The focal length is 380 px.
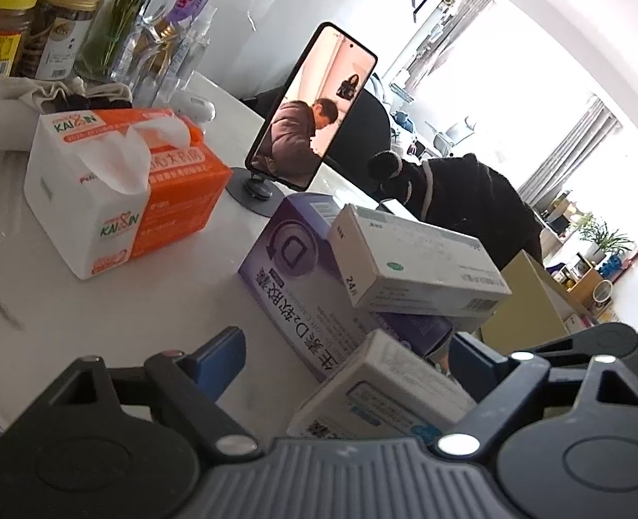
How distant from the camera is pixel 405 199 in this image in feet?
3.401

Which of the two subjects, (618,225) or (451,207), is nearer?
(451,207)

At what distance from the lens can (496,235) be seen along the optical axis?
1108 mm

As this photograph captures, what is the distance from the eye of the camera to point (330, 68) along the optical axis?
33.5 centimetres

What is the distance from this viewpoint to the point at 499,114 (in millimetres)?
4196

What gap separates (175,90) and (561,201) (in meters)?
5.138

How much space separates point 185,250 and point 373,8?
1.728m

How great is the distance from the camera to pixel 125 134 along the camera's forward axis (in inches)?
8.30

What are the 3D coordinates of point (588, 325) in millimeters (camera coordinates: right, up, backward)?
(456, -118, -520)

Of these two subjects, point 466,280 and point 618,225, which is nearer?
point 466,280

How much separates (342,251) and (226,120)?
1.281ft

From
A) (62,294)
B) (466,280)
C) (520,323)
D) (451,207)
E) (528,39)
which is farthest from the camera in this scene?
(528,39)

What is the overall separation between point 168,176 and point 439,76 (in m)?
4.841

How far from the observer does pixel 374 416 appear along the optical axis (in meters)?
0.182

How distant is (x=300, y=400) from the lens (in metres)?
0.249

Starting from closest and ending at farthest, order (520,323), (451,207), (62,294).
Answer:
(62,294) → (520,323) → (451,207)

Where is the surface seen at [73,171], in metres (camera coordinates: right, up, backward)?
(-0.137, 0.047, -0.173)

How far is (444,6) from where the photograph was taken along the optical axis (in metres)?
3.278

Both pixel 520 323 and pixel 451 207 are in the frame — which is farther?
pixel 451 207

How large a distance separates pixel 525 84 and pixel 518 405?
5111mm

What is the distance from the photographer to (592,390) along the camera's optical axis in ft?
0.218

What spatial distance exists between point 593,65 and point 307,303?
422.4cm

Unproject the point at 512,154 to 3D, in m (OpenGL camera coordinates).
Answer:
(2.509, 1.367, -4.349)
